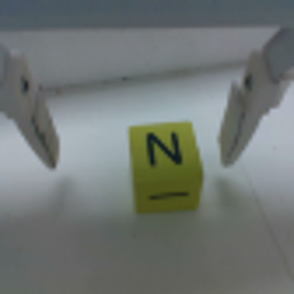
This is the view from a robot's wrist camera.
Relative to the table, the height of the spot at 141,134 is 3.3 centimeters.
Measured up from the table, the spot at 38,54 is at 3.0 centimeters.
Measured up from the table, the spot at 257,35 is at 2.3 centimeters.
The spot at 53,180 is 0.0 centimeters above the table.
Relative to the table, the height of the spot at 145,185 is 2.9 centimeters.
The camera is 18.0 centimeters above the table.
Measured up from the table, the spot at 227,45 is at 1.8 centimeters.
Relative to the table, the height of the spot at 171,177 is 3.1 centimeters.
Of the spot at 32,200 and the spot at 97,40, the spot at 32,200 is lower.
